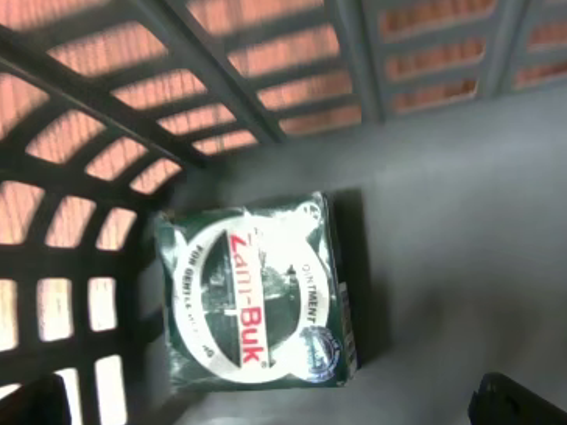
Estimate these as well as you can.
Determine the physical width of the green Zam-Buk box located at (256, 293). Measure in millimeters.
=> 63 mm.
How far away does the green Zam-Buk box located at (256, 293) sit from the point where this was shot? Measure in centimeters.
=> 17.0 cm.
